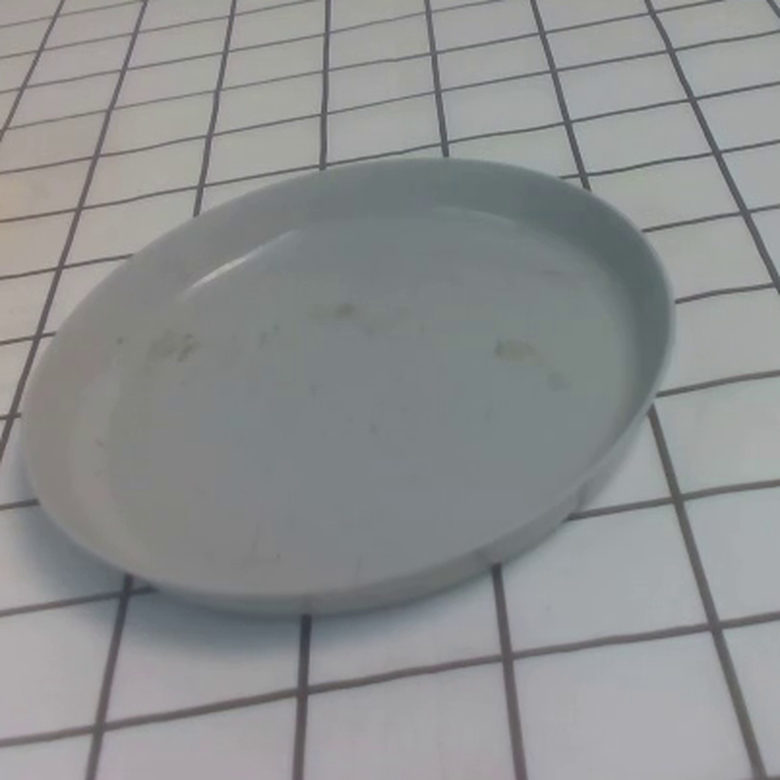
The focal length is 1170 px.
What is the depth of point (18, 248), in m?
0.482
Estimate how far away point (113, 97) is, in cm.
58.0
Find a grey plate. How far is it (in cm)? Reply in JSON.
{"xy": [353, 388], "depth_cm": 37.0}
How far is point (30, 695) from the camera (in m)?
0.303
